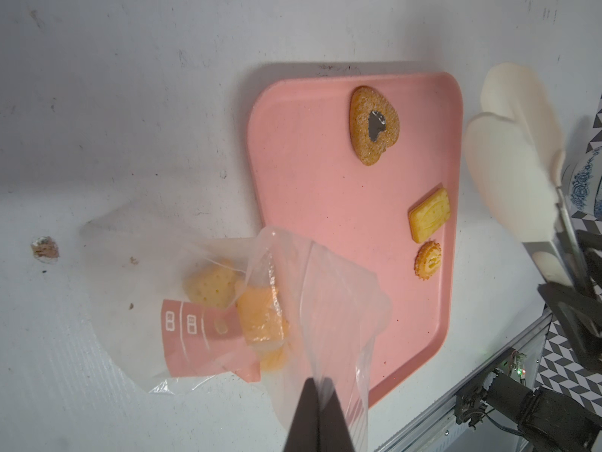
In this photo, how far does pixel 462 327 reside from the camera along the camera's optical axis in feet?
1.245

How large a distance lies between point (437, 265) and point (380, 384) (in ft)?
0.491

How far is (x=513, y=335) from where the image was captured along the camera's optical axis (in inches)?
19.82

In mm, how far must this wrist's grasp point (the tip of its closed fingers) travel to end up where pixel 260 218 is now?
116

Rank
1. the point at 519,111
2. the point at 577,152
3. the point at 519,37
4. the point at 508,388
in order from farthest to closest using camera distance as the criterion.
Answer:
the point at 577,152, the point at 508,388, the point at 519,37, the point at 519,111

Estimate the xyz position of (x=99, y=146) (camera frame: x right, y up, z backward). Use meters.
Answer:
(-0.106, 0.039, -0.136)

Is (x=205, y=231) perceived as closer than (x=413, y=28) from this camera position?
Yes

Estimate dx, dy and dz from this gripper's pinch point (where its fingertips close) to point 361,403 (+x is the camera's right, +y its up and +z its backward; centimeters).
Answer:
(2.7, -2.2, -2.1)

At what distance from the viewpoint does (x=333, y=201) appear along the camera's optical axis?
214 millimetres

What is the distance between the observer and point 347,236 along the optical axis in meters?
0.229

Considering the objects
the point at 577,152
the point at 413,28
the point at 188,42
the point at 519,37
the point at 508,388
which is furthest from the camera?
the point at 577,152

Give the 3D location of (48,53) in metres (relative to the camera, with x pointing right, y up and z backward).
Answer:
(-0.117, 0.074, -0.122)

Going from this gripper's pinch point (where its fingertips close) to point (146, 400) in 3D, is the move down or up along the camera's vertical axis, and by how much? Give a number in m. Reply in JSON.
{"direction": "down", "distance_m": 0.058}

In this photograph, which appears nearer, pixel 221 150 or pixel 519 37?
pixel 221 150

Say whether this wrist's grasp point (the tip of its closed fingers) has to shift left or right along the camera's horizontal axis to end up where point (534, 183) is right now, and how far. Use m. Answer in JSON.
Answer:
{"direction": "right", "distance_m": 0.144}

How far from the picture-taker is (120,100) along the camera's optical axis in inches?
5.41

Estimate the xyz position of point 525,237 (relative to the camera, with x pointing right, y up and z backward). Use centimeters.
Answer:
(15.9, -0.8, -17.7)

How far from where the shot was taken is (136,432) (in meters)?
0.171

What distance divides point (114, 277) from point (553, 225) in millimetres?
284

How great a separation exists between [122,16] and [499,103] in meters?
0.231

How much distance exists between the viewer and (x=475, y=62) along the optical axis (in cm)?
27.4

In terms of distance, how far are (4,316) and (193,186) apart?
4.41 inches

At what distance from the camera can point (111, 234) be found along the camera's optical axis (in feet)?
0.475

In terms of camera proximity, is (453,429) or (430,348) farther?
(453,429)

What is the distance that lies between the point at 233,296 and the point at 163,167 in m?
0.087

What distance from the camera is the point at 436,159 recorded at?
0.874 feet

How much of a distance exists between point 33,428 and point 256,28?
258 mm
